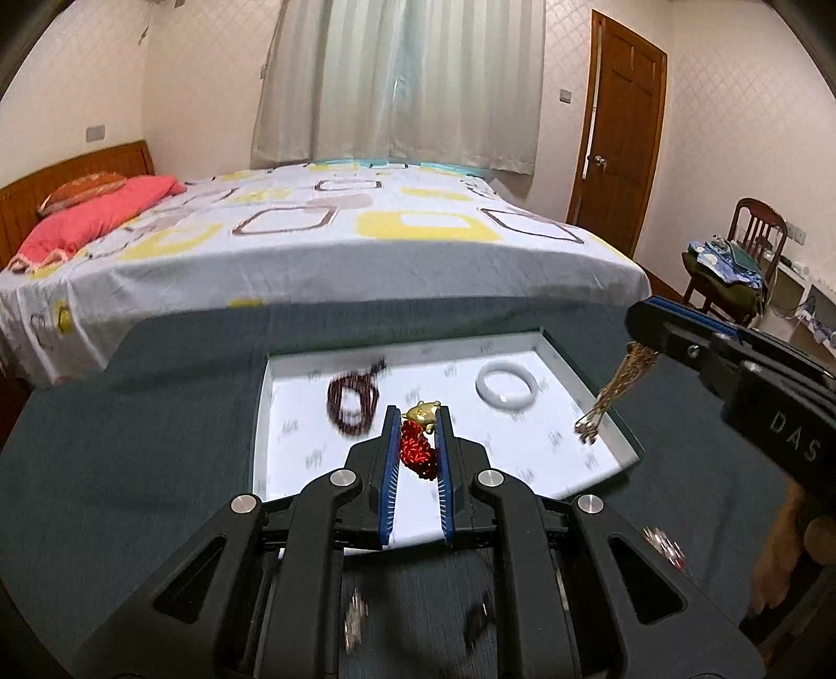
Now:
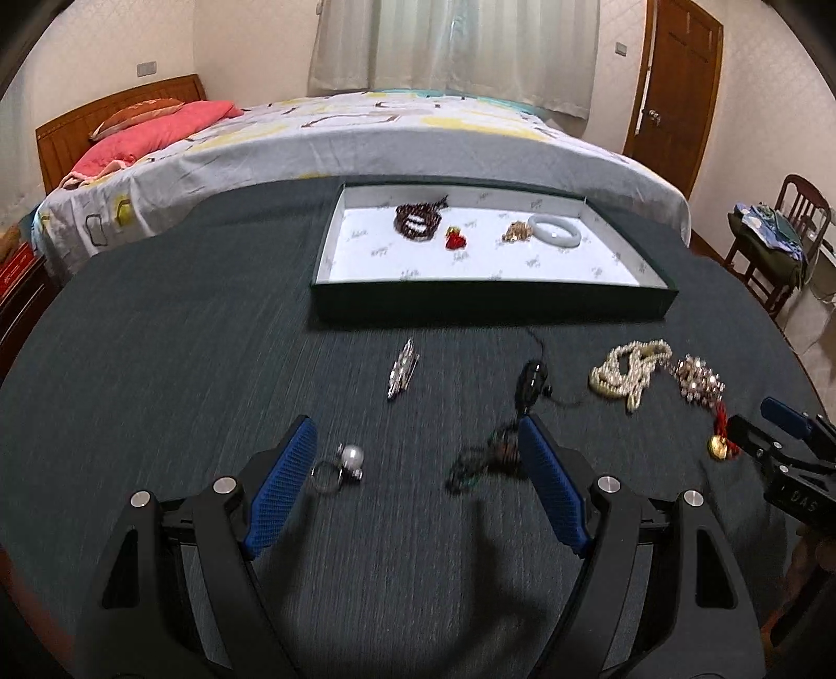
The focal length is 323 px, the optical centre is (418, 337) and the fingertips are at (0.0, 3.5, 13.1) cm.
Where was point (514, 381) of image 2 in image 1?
[463, 620]
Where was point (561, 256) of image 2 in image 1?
[516, 426]
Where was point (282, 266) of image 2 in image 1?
[215, 474]
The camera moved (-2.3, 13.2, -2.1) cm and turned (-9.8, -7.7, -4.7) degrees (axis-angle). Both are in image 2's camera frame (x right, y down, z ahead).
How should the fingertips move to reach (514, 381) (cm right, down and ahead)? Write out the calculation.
Match in image 1: (463, 620)
Lens distortion: too large to triangulate
Estimated depth ~ 19.7 cm
Right of the camera ~ 6.1 cm
Down from the camera ~ 2.8 cm
From the fingertips = (right, down, depth) - fingertips = (6.1, 2.8, 19.7) - (0.0, 3.5, 13.1) = (6.1, -0.7, 6.6) cm
Is that point where the fingertips would close? no
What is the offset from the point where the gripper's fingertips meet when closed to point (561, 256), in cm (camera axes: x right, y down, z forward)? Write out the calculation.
Match in image 1: (516, 426)
Lens distortion: too large to triangulate
Estimated depth ~ 31.1 cm
Right of the camera ~ 15.2 cm
Down from the camera ~ -8.6 cm
From the fingertips = (right, down, depth) - fingertips = (15.2, -8.6, 31.1) - (0.0, 3.5, 13.1) = (15.2, -12.1, 18.0) cm
Is that point where the fingertips would close? no
